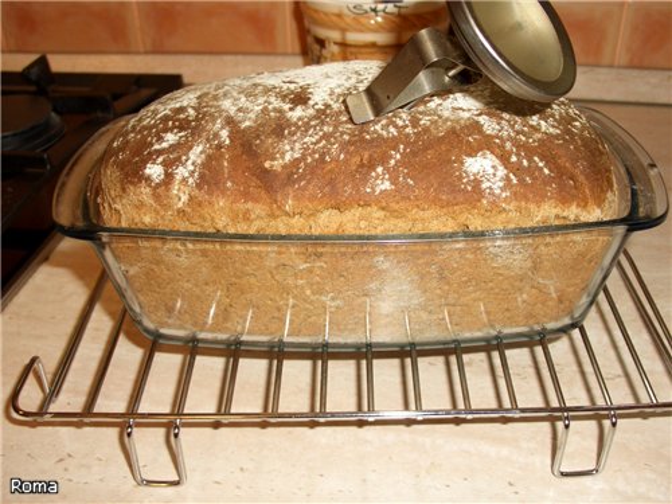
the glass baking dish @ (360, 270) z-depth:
455 millimeters
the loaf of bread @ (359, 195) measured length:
257 millimeters
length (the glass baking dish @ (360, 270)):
293 millimeters
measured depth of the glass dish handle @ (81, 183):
506 millimeters
